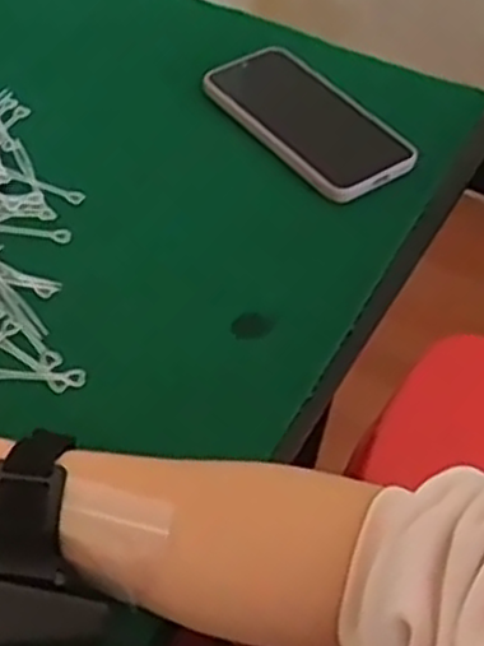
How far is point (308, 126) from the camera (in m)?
0.675
